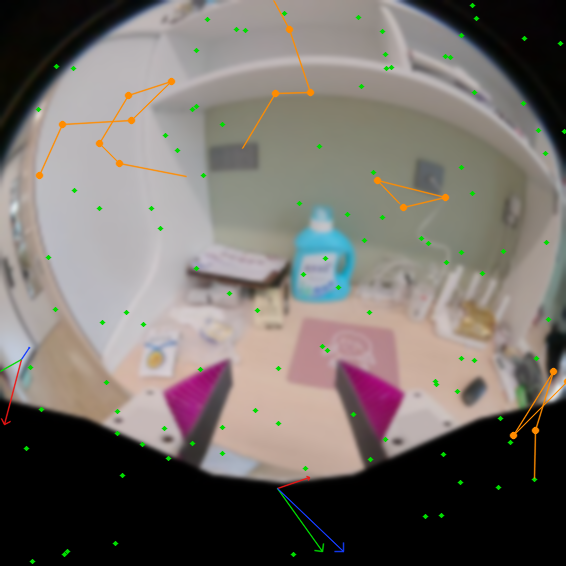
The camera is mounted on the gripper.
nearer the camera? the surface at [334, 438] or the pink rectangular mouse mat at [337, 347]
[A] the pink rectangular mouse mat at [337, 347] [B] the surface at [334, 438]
B
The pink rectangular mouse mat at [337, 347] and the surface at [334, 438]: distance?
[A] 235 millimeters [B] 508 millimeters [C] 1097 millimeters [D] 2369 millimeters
A
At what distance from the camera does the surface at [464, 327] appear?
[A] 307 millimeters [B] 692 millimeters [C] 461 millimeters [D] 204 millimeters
C
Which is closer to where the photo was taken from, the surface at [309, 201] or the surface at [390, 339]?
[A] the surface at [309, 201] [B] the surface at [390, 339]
B
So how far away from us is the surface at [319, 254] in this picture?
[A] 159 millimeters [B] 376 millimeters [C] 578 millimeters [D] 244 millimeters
C
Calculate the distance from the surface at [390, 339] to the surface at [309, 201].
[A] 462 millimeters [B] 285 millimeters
A
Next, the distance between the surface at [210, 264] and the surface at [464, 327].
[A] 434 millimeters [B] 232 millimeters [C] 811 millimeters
C
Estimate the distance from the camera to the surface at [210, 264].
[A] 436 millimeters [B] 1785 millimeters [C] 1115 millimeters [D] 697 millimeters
D
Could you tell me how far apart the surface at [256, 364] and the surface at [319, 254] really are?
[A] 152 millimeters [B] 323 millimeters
B
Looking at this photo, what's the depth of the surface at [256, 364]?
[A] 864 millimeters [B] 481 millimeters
B
